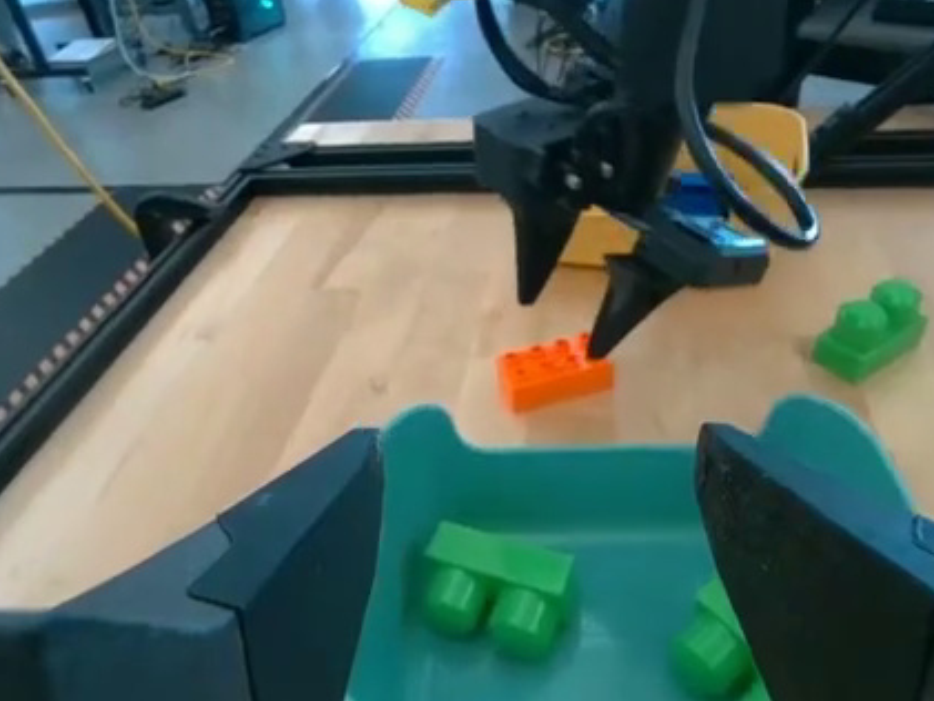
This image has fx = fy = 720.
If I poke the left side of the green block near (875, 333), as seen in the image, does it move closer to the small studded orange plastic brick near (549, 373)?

no

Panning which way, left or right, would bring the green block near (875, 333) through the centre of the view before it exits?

right

